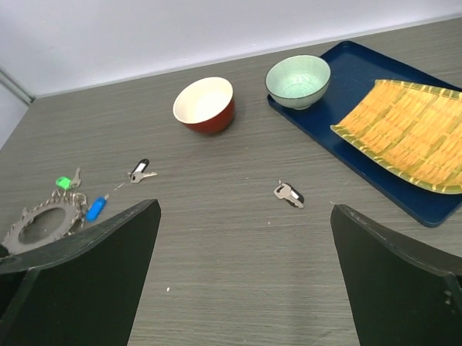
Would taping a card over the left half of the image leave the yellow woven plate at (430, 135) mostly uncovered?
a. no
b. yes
b. yes
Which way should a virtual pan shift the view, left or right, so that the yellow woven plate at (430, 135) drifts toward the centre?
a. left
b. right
b. right
